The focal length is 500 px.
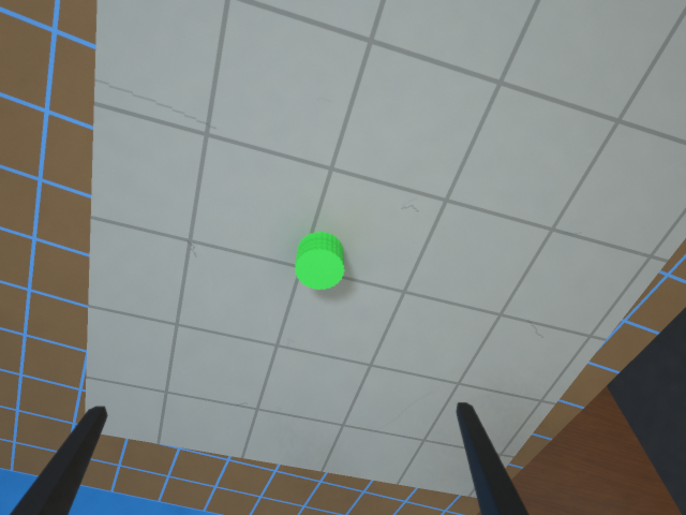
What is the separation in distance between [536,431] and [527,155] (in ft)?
0.577

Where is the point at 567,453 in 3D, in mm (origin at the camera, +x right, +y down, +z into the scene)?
(583, 508, 1305)

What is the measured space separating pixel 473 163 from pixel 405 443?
0.582 ft

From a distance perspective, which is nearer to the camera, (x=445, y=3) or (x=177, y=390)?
(x=445, y=3)

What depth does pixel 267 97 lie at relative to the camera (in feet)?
0.609

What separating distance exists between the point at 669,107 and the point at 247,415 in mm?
247

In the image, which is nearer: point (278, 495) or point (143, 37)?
point (143, 37)

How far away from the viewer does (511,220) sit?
0.707ft

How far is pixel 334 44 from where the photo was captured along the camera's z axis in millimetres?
176

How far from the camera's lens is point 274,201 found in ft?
0.686

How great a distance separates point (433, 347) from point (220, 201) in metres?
0.128

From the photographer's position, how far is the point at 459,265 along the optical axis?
22.8 cm

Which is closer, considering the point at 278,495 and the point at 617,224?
the point at 617,224

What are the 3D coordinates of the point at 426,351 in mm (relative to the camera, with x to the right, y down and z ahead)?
(43, 48, 257)

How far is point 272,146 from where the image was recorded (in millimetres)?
196

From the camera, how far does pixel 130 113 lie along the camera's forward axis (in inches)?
7.42

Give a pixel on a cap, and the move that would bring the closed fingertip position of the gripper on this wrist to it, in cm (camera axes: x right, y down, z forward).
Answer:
(319,261), offset (0.5, -3.7, 8.1)

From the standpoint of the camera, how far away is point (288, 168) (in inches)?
7.93
